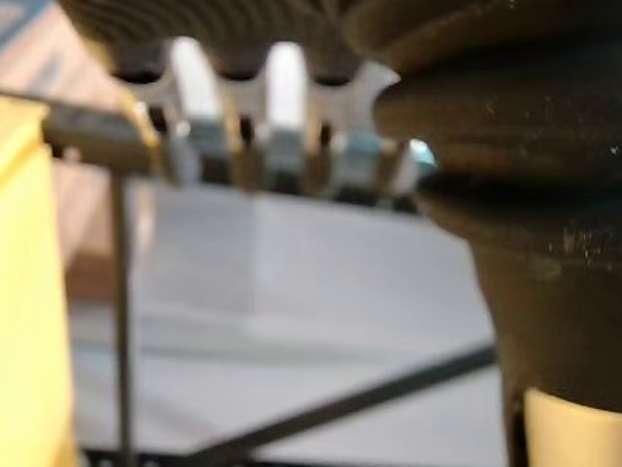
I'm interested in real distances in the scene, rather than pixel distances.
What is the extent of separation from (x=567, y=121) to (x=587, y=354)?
28 millimetres

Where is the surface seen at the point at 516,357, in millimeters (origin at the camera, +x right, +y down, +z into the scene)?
(28, 17, 65)

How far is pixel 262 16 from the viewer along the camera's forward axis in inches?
3.29

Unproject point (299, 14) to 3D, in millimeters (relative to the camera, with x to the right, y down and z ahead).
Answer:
(-2, -37, 83)

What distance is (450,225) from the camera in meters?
0.066

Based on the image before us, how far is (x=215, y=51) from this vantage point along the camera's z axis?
9.0cm

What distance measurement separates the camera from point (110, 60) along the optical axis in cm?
9.6

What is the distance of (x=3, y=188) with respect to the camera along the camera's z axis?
24.1 centimetres

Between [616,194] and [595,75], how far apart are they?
0.042 feet

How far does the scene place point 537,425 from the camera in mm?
64

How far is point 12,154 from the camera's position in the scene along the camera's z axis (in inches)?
9.98

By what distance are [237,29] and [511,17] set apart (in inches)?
1.92

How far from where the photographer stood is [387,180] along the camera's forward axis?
13.4 cm

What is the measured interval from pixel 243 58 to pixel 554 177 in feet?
0.198

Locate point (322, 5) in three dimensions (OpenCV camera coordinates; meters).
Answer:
(0.001, -0.032, 0.070)

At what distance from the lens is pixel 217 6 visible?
0.082 meters

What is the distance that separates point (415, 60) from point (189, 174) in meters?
0.097

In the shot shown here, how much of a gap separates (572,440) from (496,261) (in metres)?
0.025
